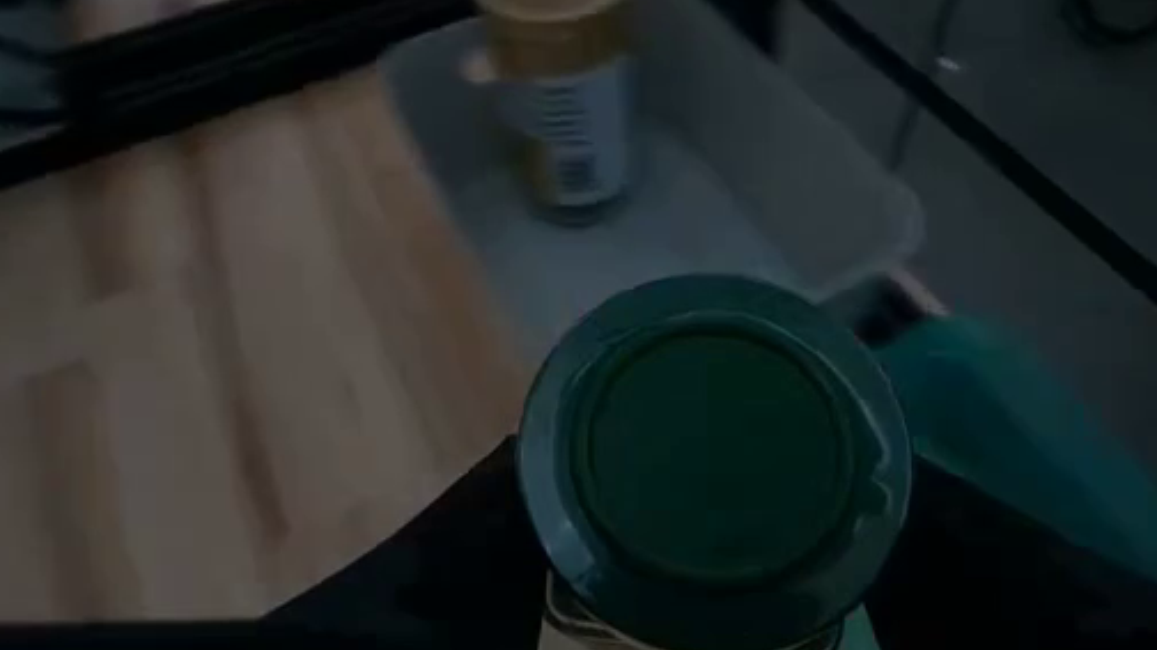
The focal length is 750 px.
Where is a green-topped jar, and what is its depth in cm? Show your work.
Location: (717, 462)
Opposite edges: (517, 439), (907, 497)
Apparent span = √((907 − 517)² + (497 − 439)²) = 394 px
True span ≈ 4.3 cm
Depth = focal length × true span ÷ apparent span = 750 × 4.3 ÷ 394 = 8.2 cm
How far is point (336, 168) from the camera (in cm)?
39.2
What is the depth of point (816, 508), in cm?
8.1
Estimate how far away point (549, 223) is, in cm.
36.0
